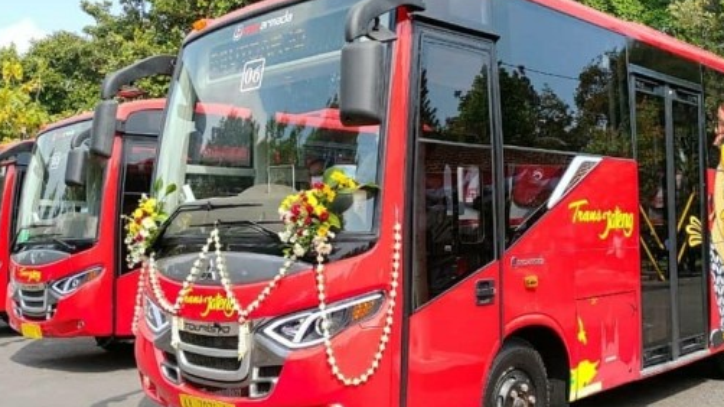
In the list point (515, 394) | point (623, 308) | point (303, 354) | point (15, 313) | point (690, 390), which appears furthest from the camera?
point (15, 313)

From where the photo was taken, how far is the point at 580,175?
6.11m

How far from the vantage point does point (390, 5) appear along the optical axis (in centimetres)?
450

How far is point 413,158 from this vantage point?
476cm

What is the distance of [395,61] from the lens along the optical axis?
4.74m

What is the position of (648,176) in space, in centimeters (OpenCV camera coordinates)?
(245, -23, 701)

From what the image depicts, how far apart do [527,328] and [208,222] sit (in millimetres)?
2246

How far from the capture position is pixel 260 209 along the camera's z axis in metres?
4.87

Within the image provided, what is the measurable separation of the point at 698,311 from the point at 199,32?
5165 mm

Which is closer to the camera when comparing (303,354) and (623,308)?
(303,354)

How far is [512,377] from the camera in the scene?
213 inches

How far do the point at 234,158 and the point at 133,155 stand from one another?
4.98 metres

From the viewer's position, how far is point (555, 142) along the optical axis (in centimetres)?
595

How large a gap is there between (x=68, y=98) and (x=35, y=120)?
6.83 m

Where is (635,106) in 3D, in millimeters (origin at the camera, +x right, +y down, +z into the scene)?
(2314, -824, 6946)

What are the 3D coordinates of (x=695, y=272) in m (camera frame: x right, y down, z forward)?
(3.10, 0.64, 7.58)

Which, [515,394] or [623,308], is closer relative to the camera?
[515,394]

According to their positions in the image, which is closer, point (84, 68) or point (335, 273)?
point (335, 273)

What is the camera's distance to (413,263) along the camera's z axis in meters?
4.69

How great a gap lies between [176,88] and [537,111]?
256 centimetres

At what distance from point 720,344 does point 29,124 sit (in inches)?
807

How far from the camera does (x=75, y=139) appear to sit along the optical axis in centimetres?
998

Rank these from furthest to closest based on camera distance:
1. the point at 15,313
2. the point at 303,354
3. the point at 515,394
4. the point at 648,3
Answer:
the point at 648,3
the point at 15,313
the point at 515,394
the point at 303,354
